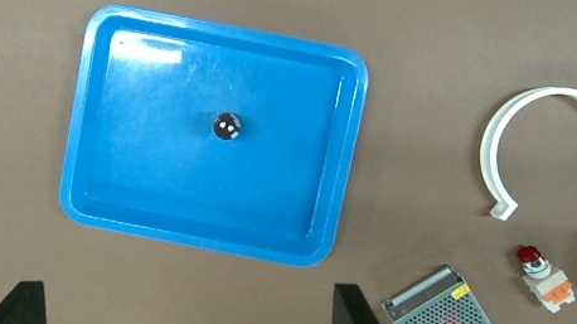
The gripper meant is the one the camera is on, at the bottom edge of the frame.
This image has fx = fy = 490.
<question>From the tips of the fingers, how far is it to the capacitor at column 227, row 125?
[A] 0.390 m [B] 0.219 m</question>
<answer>A</answer>
